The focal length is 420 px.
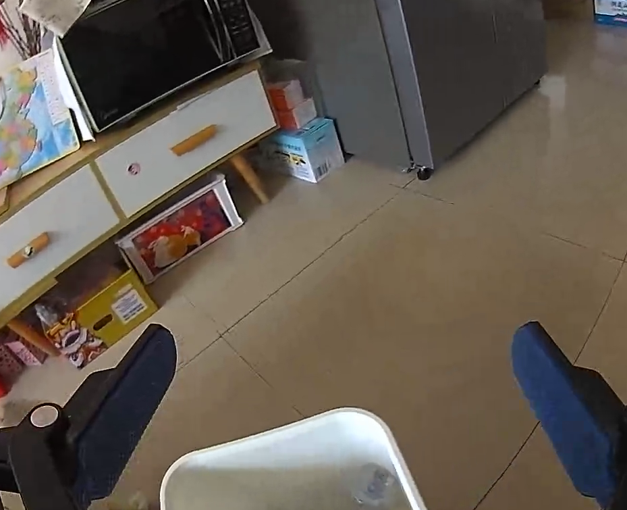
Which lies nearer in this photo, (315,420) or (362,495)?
(315,420)

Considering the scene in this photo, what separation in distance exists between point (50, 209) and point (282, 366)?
0.609 meters

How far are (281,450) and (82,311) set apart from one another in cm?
69.6

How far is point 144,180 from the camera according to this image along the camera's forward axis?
0.916 metres

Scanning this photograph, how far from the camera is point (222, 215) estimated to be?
1.113 metres

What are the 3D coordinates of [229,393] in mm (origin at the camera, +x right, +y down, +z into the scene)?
(-155, 255, 725)

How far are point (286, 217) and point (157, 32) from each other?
57.7cm

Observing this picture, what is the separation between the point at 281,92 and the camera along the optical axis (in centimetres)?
109.1

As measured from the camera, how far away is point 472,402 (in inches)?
22.48

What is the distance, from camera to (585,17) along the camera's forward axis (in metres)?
1.844

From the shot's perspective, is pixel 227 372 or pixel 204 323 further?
pixel 204 323

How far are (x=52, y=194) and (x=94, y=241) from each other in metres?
0.154

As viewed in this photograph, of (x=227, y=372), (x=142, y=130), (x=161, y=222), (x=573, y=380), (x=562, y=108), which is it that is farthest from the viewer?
(x=562, y=108)

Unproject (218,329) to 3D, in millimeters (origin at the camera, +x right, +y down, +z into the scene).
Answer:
(-202, 159, 862)

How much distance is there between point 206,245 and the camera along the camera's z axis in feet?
3.673

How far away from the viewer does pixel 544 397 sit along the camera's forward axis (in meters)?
0.084

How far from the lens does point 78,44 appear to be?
2.189 feet

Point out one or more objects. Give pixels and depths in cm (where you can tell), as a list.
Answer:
- low cabinet (111, 205): 88.7 cm
- microwave (165, 43): 78.8 cm
- clear plastic bottle (367, 502)
- grey fridge (414, 9): 77.7 cm
